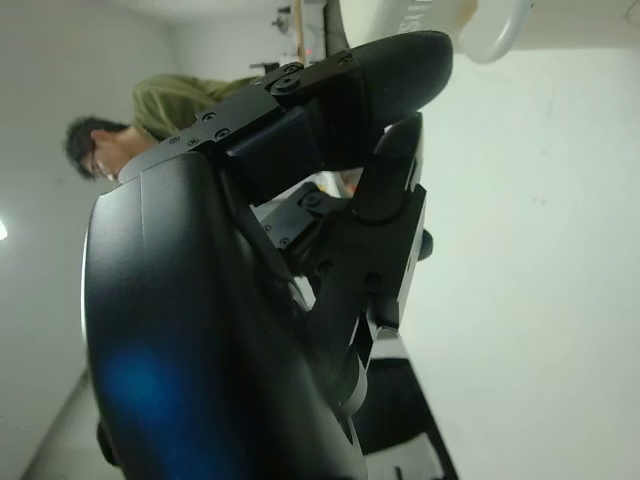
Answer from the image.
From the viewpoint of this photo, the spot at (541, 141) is 0.8 ft away.
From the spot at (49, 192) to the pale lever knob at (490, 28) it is 10.6 ft.
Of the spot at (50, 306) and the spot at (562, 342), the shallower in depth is the spot at (562, 342).
